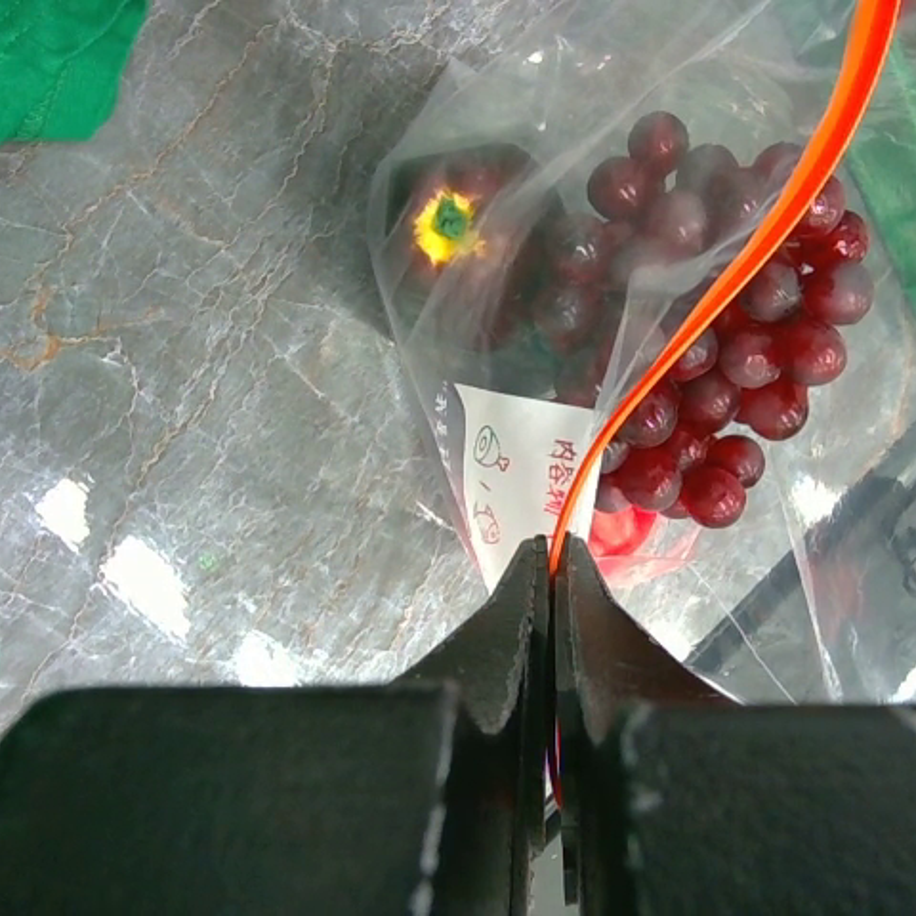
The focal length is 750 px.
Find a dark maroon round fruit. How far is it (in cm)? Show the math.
Location: (712, 495)
Opposite edges: (680, 497), (745, 497)
Span in pixels = 745 − 680 = 65 px
True span ≈ 1.9 cm
Distance = focal length × true span / span in pixels = 750 × 1.9 / 65 = 21.9 cm
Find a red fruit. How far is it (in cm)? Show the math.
Location: (649, 478)
Opposite edges: (627, 456), (672, 500)
Span in pixels = √((672 − 627)² + (500 − 456)²) = 63 px
True span ≈ 1.9 cm
Distance = focal length × true span / span in pixels = 750 × 1.9 / 63 = 22.6 cm
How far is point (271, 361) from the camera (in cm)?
29.6
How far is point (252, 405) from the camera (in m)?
0.295
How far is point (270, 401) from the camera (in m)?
0.298
